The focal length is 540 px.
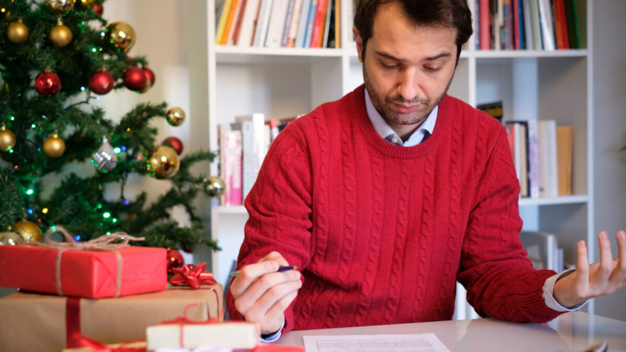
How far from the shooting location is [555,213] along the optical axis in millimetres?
2172

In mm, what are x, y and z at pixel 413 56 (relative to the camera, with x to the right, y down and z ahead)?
(185, -221, 1002)

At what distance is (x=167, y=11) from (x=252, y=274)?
1.52 metres

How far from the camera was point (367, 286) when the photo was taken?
1.09 metres

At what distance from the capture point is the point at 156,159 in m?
1.55

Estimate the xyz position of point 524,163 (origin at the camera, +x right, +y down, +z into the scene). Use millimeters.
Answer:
(779, -46, 2006)

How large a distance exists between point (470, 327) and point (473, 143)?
43cm

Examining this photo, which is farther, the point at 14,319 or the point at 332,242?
the point at 332,242

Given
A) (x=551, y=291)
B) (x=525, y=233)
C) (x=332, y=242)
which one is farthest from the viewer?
(x=525, y=233)

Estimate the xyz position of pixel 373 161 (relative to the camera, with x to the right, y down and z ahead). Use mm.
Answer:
(127, -30, 1134)

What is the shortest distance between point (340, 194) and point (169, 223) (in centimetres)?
76

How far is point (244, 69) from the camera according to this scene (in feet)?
6.77

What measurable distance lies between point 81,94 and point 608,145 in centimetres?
195

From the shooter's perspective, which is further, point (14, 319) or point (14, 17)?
point (14, 17)

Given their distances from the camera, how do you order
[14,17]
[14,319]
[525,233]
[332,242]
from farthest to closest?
[525,233], [14,17], [332,242], [14,319]

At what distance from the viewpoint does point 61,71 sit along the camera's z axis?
60.5 inches

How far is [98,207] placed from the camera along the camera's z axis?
1.73 meters

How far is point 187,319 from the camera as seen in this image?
59 cm

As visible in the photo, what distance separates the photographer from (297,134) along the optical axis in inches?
44.7

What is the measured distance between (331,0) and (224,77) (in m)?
0.50

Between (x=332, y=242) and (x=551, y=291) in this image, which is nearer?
(x=551, y=291)

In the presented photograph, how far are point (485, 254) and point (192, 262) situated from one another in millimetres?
1252

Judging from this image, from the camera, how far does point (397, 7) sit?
39.9 inches
